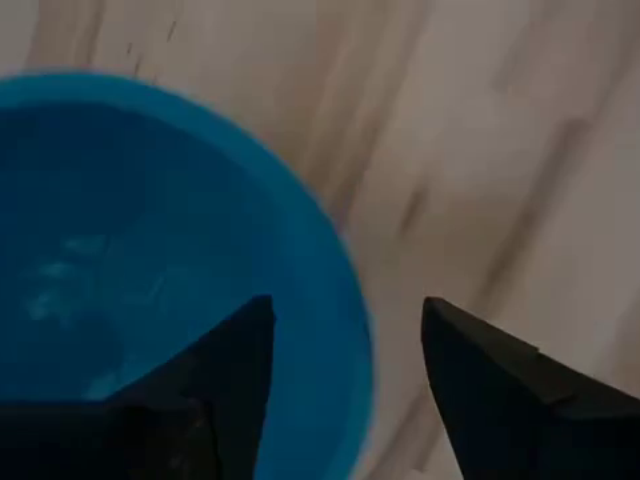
Depth aside, aligning with the bright blue bowl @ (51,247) needs a move of 0.105 m to the left and 0.003 m up.
Along where the gripper points, the separation between its tips and the bright blue bowl is 0.045 m.
